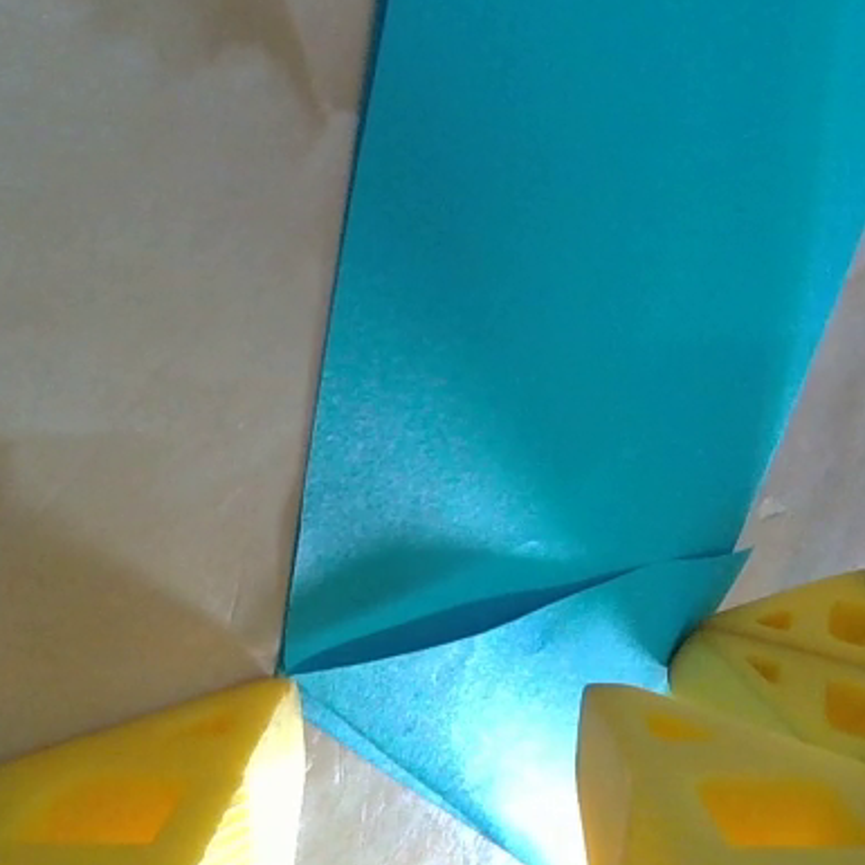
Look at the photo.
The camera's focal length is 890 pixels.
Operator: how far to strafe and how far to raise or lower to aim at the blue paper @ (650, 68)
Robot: You'd go 22 mm to the right and 63 mm up.
